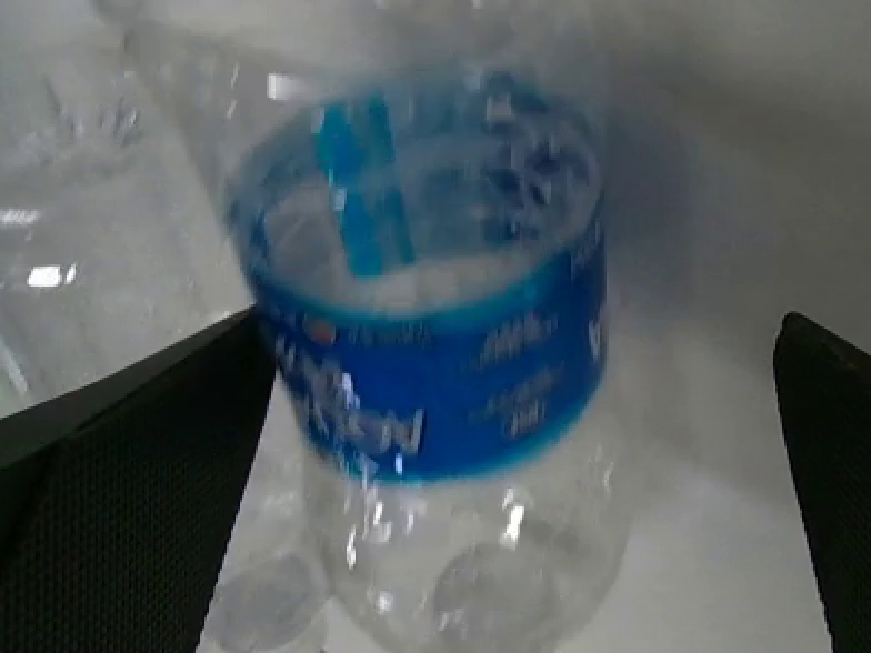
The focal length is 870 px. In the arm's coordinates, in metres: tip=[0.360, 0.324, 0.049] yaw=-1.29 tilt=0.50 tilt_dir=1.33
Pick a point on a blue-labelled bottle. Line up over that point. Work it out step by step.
Blue-labelled bottle: at (438, 358)
Going straight down, the gripper lands at: (523, 323)
Error right in the picture ≈ 0.005 m (as if seen from straight overhead; perspective puts the point's pixel left of the landing spot)
Error up in the picture ≈ 0.024 m (as if seen from straight overhead; perspective puts the point's pixel below the landing spot)
Picture right, in the arm's axes = (cos(yaw), sin(yaw)) = (cos(-1.29), sin(-1.29)) = (0.277, -0.961)
Picture up, in the arm's axes = (-sin(yaw), cos(yaw)) = (0.961, 0.277)
Move = error right · picture right + error up · picture up = 0.005 · (0.277, -0.961) + 0.024 · (0.961, 0.277) = (0.024, 0.002) m
Goal = tip + move = (0.360, 0.324) + (0.024, 0.002) = (0.384, 0.326) m
Distance to move = √(0.024² + 0.002²) = 0.024 m
Already lined up (within 0.02 m)? 0.024 ≥ 0.02, so no
